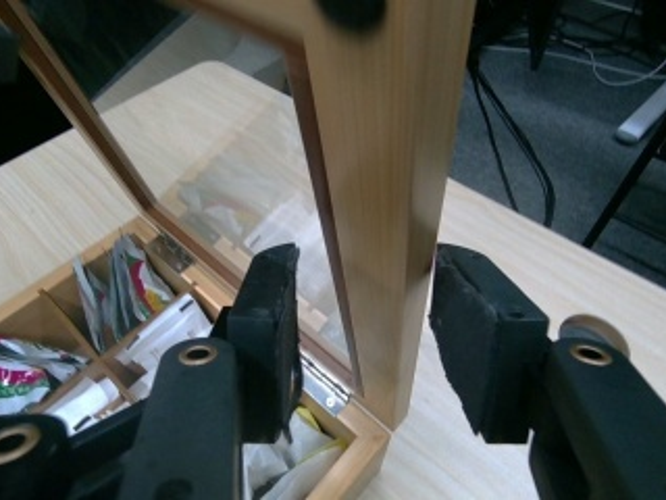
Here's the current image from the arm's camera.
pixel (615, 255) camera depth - 117.6 centimetres.
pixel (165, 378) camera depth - 6.1 centimetres.
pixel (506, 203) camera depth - 130.0 centimetres.
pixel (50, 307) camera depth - 27.8 centimetres.
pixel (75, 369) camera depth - 24.8 centimetres.
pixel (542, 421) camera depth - 7.1 centimetres.
